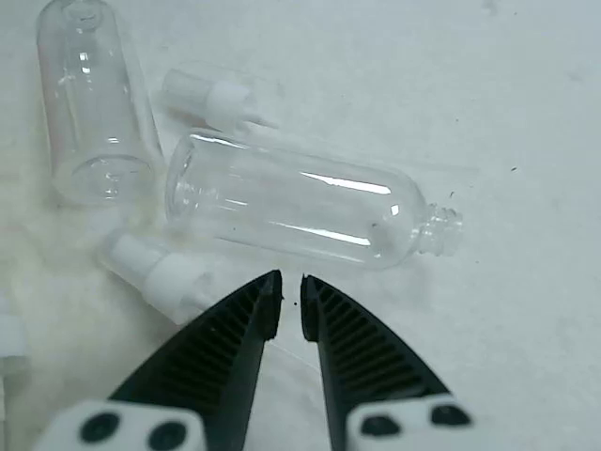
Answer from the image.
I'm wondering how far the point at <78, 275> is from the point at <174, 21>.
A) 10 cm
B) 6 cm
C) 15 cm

C

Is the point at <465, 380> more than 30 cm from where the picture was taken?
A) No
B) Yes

A

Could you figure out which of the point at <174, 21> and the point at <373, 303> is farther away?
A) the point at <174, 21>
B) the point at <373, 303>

A

